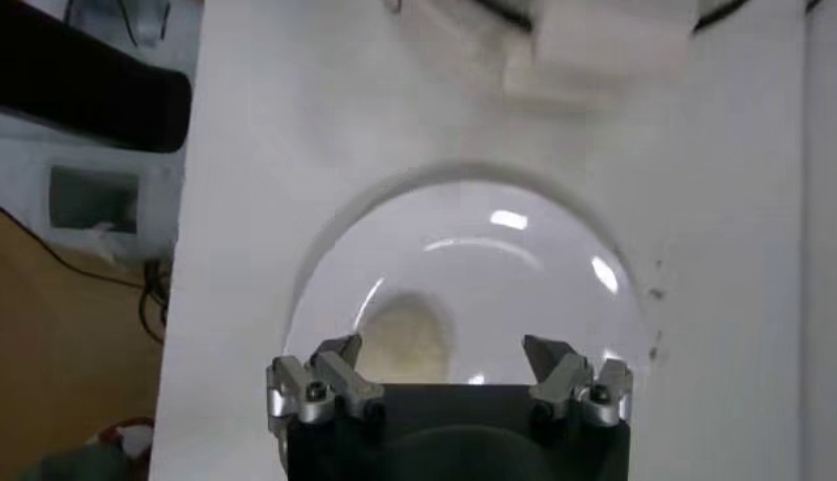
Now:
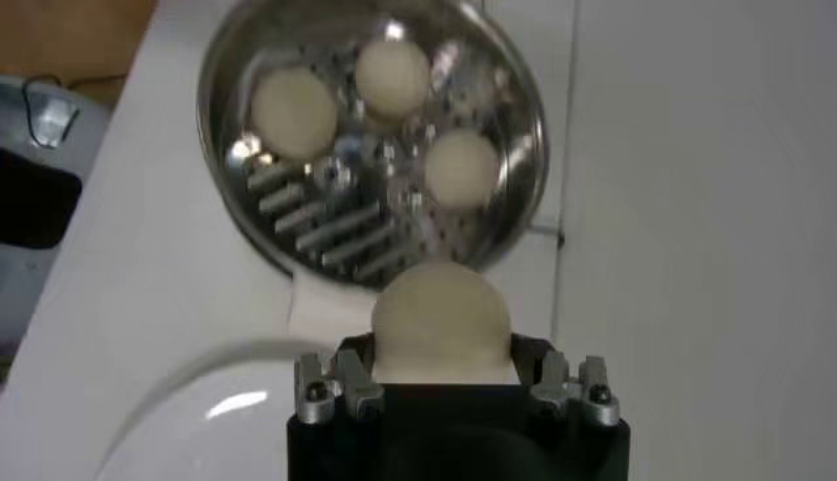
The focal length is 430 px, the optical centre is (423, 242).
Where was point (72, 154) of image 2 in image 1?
[173, 49]
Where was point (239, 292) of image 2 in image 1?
[404, 106]
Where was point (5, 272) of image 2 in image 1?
[143, 183]
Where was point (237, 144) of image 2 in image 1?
out of view
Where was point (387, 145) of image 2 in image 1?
out of view
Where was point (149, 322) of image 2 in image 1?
[308, 152]
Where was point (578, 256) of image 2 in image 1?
out of view
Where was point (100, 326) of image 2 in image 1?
[255, 161]
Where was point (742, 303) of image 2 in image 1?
out of view
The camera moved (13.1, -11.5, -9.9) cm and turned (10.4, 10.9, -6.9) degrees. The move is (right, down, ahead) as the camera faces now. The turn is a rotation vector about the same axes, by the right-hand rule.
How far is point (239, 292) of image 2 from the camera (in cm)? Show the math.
Same point in image 1: (404, 106)
Lens distortion: small
With the camera's turn undone = (404, 106) rotated by (-10.4, -10.9, 6.9) degrees = (335, 180)
Shift in y = 180 − 292 = -112 px
Pixels from centre = 180 − 242 = -62 px
Depth = (focal length × move down − pixels from centre × move ahead) ÷ shift = (430 × (-11.5) − (-62) × (-9.9)) ÷ (-112) = (-4945 − 613.8) ÷ (-112) = -5558.8 ÷ (-112) = 49.6 cm
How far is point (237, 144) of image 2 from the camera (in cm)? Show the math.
Same point in image 1: out of view, so can't triangulate
Depth ≈ 37.8 cm
